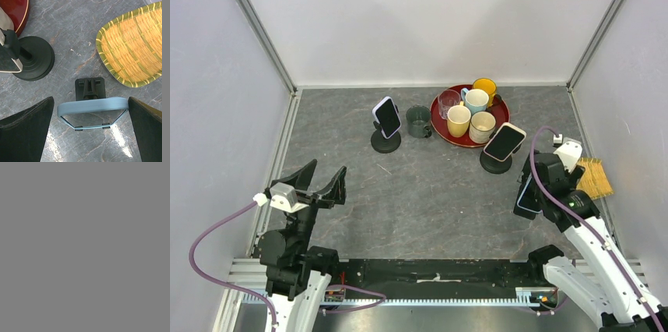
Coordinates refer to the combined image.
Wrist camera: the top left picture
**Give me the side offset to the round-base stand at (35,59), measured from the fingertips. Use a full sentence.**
Centering the tool tip on the round-base stand at (35,59) calls for a sideways translation of 12.9cm to the left.

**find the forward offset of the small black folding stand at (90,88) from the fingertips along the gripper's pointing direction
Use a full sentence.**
Depth-wise, along the approach, the small black folding stand at (90,88) lies in front of the fingers by 7.5cm.

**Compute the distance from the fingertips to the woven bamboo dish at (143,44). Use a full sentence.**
The woven bamboo dish at (143,44) sits 24.6cm from the gripper's fingertips.

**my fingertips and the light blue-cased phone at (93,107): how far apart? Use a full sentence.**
The light blue-cased phone at (93,107) sits 2.0cm from the gripper's fingertips.

